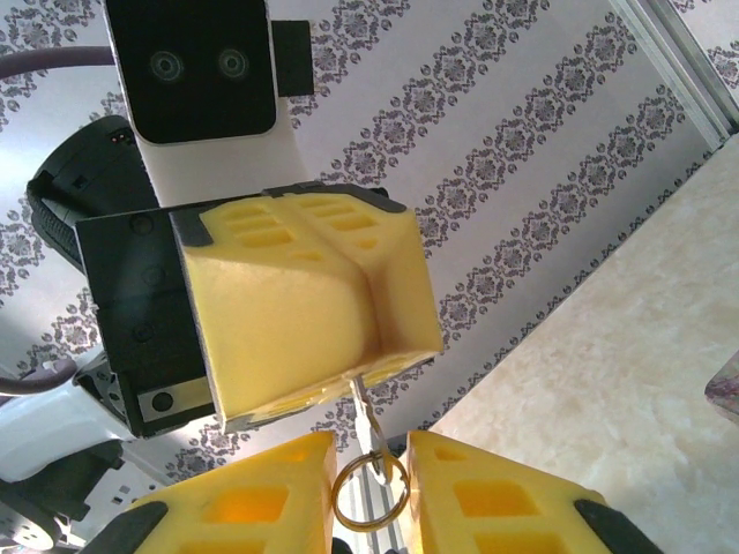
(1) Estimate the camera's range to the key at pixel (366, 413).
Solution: about 9.1 cm
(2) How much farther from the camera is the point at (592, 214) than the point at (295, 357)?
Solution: about 63.1 cm
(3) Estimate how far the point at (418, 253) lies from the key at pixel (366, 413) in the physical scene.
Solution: about 3.4 cm
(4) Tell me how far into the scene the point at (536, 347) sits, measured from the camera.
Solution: about 63.0 cm
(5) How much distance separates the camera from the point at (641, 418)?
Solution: about 43.6 cm
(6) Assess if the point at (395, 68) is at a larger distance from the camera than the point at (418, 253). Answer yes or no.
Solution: yes
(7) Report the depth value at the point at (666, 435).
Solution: about 40.5 cm
